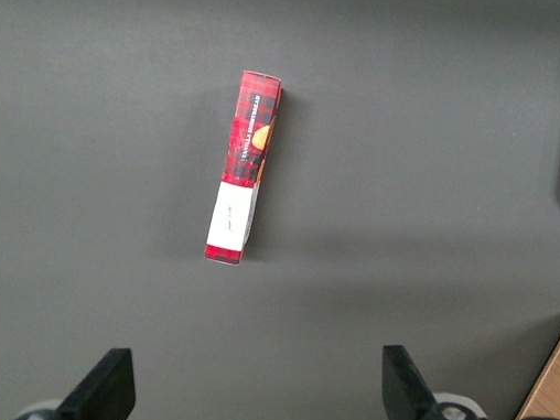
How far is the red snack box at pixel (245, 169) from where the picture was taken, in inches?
17.9 in.

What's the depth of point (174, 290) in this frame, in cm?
57.2 cm.

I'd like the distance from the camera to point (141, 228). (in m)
0.557 m.

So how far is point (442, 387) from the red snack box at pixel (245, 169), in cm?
46.9 cm.

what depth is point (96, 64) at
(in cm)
52.0 cm.

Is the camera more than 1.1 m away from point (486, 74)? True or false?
False.

